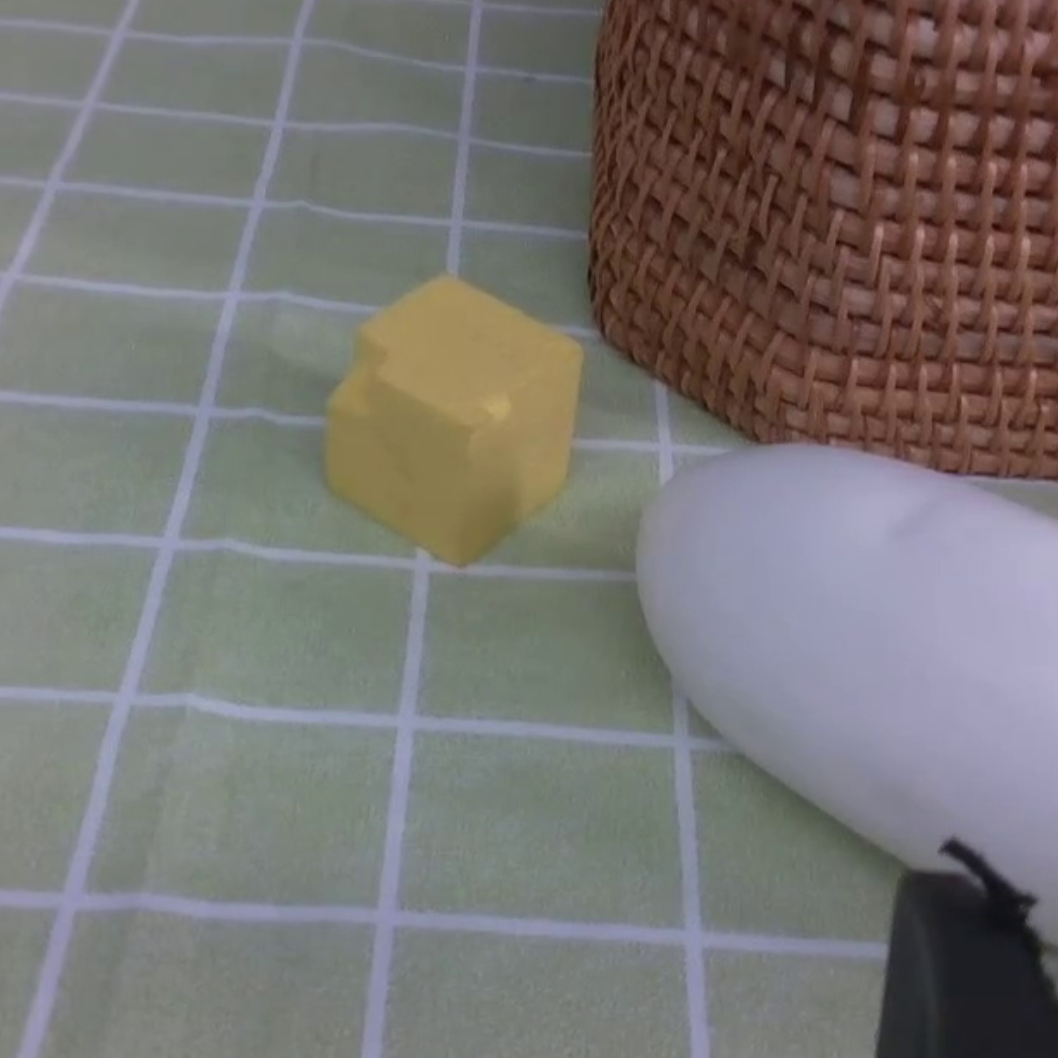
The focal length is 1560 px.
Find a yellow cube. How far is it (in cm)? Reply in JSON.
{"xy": [449, 408], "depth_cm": 26.6}
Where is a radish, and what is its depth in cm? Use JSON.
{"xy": [972, 675], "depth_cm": 21.5}
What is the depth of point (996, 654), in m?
0.21
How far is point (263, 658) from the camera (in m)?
0.27
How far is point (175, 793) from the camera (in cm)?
24.8
